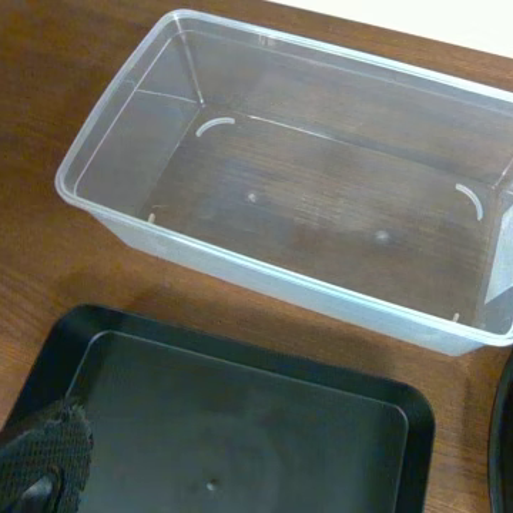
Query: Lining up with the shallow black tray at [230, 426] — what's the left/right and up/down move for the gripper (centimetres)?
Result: Left 6.3 cm and down 18.2 cm.
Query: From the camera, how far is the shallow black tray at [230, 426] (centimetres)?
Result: Approx. 33.1 cm.
